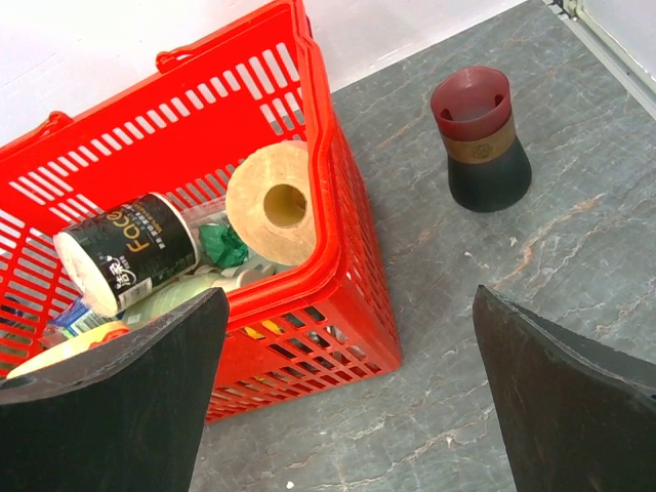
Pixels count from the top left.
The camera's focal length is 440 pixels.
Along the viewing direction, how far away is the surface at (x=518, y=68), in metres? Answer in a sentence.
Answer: In camera coordinates, the surface at (x=518, y=68) has a depth of 0.568 metres.
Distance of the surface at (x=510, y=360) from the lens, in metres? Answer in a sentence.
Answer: The camera is separated from the surface at (x=510, y=360) by 0.111 metres.
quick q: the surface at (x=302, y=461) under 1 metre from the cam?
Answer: Yep.
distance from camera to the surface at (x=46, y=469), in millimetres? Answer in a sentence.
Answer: From the viewpoint of this photo, the surface at (x=46, y=469) is 66 millimetres away.
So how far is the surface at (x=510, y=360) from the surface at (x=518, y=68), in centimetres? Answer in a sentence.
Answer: The distance of the surface at (x=510, y=360) from the surface at (x=518, y=68) is about 56.7 centimetres.
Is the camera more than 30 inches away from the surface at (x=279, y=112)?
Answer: Nope.
